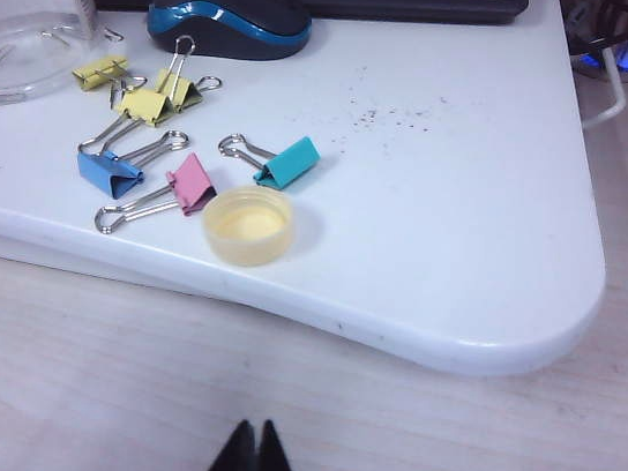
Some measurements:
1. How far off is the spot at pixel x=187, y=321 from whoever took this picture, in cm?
24.6
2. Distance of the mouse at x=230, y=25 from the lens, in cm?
29.0
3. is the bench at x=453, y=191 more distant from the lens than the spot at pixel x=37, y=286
No
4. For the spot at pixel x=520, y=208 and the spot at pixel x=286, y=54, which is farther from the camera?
spot at pixel x=286, y=54
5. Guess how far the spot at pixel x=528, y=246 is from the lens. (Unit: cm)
19.4
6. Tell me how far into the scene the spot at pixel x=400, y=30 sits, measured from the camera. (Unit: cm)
32.4
